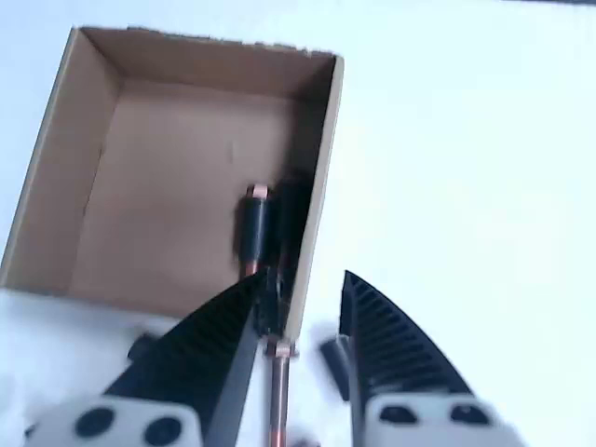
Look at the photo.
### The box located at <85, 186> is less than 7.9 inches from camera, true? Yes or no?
no

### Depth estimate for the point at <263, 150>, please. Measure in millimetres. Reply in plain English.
From the lens, the point at <263, 150> is about 266 millimetres away.

